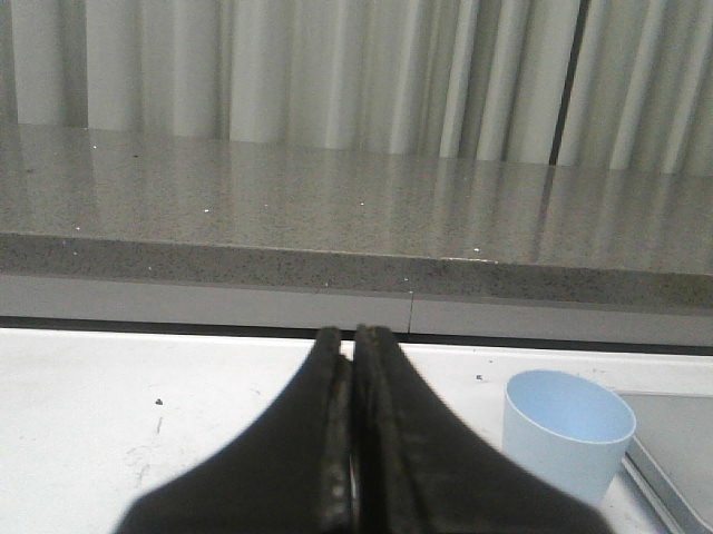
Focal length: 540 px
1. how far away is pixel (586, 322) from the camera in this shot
It's roughly 58 cm from the lens.
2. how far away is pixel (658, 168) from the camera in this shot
It's roughly 107 cm from the lens.
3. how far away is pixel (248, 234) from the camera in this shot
It's roughly 55 cm from the lens.
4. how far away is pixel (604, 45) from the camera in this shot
It's roughly 98 cm from the lens.
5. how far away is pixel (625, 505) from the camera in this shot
It's roughly 38 cm from the lens.
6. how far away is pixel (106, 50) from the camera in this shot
It's roughly 97 cm from the lens.
